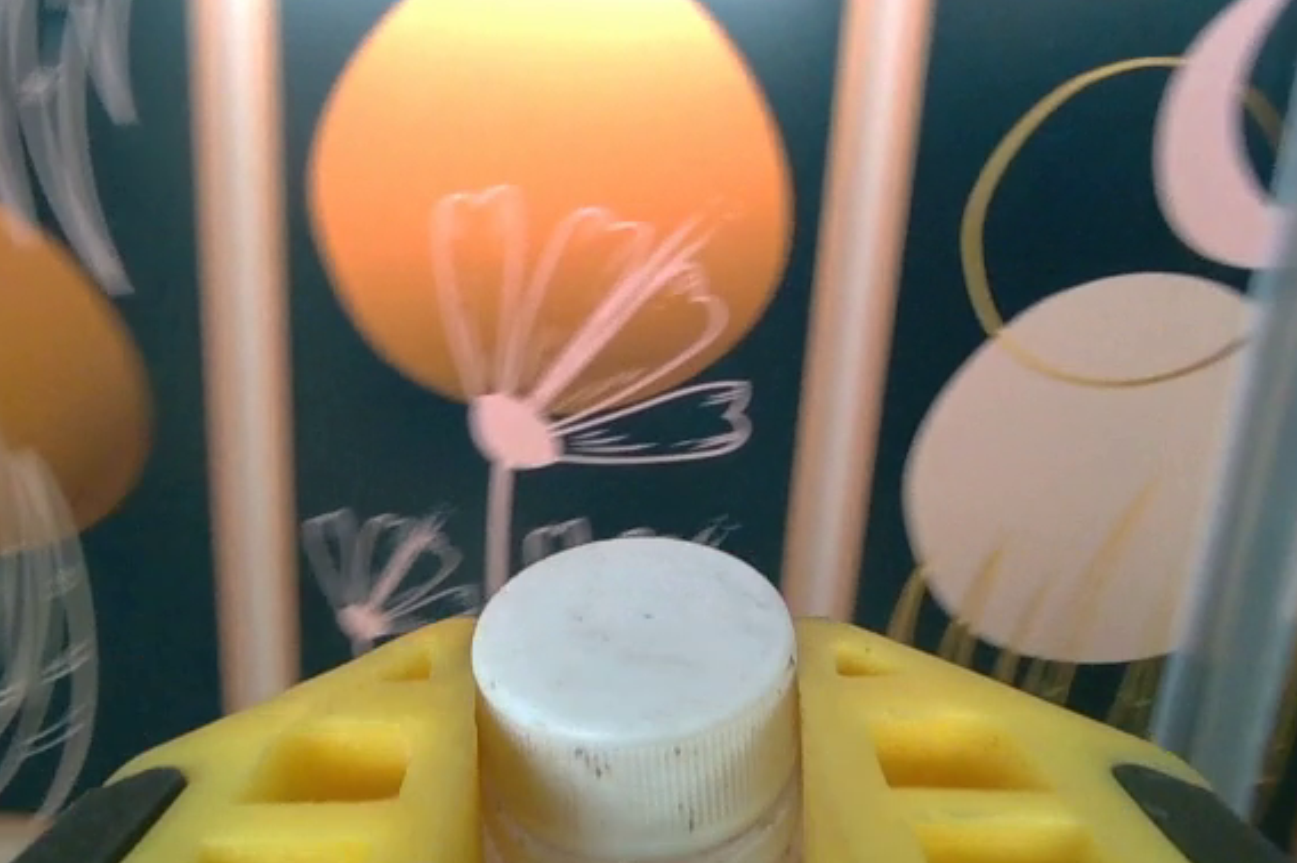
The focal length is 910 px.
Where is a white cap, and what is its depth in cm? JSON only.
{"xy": [631, 660], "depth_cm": 7.9}
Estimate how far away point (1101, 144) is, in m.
0.494
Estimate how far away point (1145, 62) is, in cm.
48.3
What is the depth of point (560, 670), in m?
0.078
